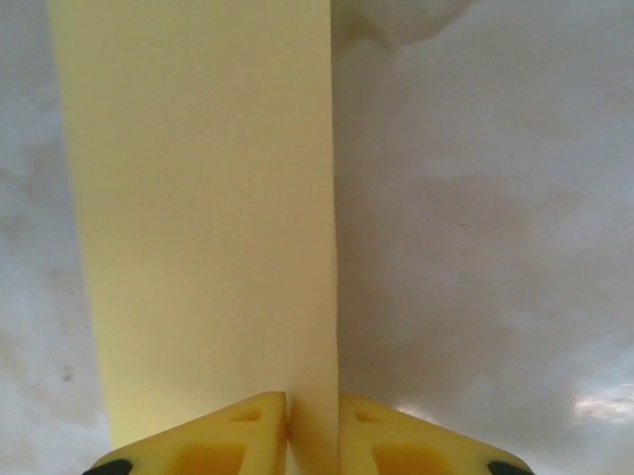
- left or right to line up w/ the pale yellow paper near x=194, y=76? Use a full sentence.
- The lateral correction needed for the pale yellow paper near x=194, y=76 is to the left.
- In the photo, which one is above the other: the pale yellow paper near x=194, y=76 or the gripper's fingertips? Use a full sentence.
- In the photo, the pale yellow paper near x=194, y=76 is above the gripper's fingertips.
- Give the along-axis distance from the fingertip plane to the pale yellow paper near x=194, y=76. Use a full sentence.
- The along-axis distance from the fingertips to the pale yellow paper near x=194, y=76 works out to 5.2 cm.
